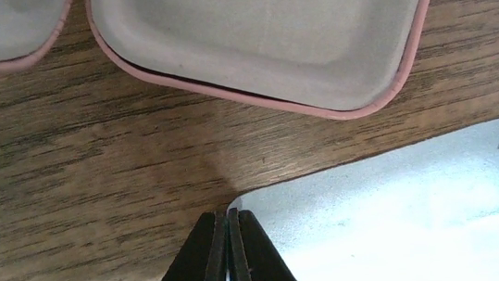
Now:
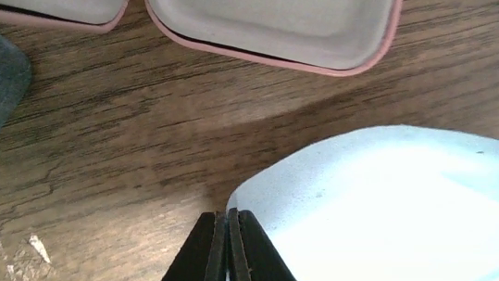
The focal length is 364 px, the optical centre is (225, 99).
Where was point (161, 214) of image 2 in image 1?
[118, 276]
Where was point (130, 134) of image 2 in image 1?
[77, 182]
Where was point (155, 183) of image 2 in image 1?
[111, 239]
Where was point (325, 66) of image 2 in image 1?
[324, 106]
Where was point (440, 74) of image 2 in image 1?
[456, 108]
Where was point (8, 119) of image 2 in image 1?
out of view
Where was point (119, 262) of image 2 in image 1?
out of view
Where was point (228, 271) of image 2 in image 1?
on the gripper
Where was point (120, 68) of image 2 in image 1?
[64, 100]
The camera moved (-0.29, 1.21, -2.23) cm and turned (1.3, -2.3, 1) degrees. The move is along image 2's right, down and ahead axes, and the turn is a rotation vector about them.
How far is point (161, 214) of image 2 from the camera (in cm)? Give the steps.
Match in image 1: (118, 276)
Lens distortion: small
With the camera's turn undone = (118, 276) rotated by (-1.3, 2.3, -1) degrees = (136, 286)
Shift in y = 286 - 214 = 72 px
Pixels from centre = 286 - 99 = 187 px
Depth = (focal length · move down - pixels from centre · move ahead) / shift = (364 · 1.21 - 187 · (-2.23)) / 72 = (440.44 - (-417.01)) / 72 = 857.45 / 72 = 11.9 cm
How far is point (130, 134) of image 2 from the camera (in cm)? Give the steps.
Match in image 1: (77, 182)
Lens distortion: small
With the camera's turn undone = (77, 182) rotated by (-1.3, 2.3, -1) degrees = (95, 192)
Shift in y = 192 - 134 = 58 px
Pixels from centre = 192 - 99 = 93 px
Depth = (focal length · move down - pixels from centre · move ahead) / shift = (364 · 1.21 - 93 · (-2.23)) / 58 = (440.44 - (-207.39)) / 58 = 647.83 / 58 = 11.2 cm
